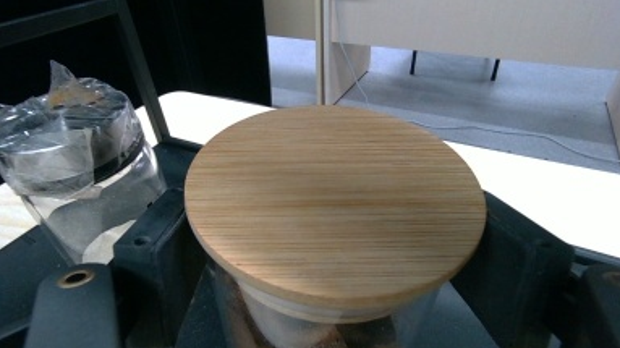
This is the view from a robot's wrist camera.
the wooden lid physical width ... 5.4 cm.
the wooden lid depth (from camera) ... 6.4 cm.
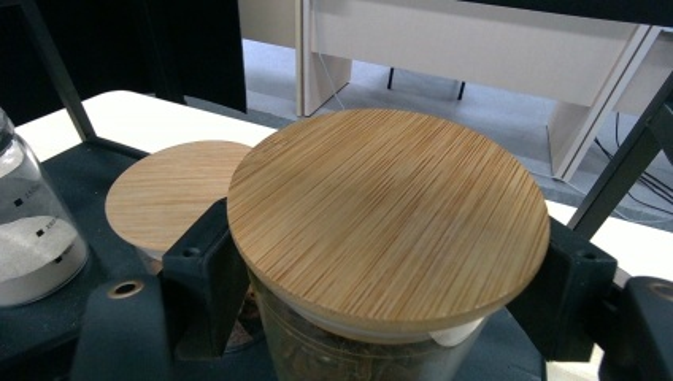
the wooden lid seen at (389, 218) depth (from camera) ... 5.9 cm.
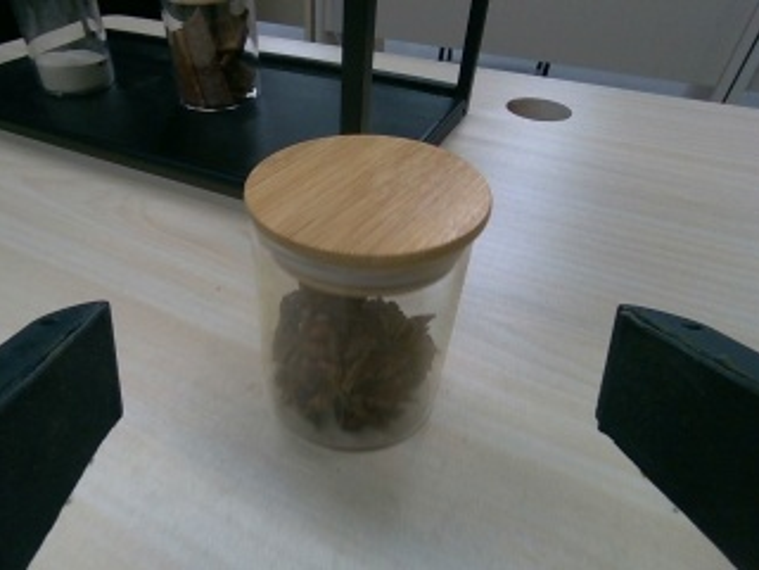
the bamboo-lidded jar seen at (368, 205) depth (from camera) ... 13.5 cm.
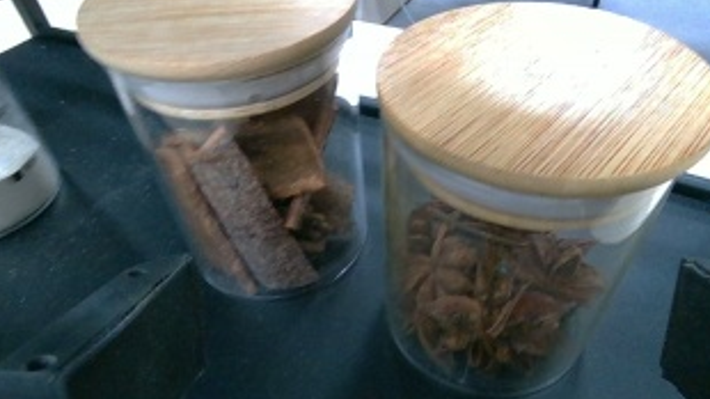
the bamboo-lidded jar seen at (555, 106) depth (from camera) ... 9.3 cm.
